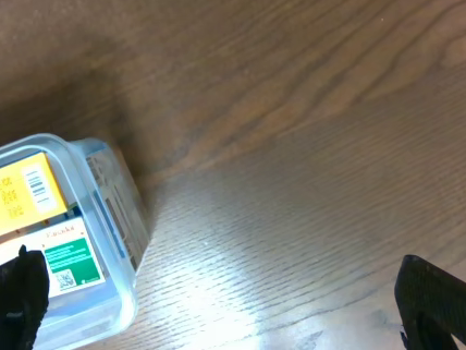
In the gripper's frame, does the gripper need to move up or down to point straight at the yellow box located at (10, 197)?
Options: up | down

down

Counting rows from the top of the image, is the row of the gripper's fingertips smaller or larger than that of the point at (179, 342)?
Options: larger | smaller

smaller

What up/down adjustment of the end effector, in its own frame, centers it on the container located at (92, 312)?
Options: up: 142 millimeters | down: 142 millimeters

down: 142 millimeters

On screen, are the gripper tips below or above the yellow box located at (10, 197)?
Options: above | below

below

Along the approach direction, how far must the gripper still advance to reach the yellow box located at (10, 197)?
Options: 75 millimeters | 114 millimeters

114 millimeters

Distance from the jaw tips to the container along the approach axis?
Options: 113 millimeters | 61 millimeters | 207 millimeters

113 millimeters

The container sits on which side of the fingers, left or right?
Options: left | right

left

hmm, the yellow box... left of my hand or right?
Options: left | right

left

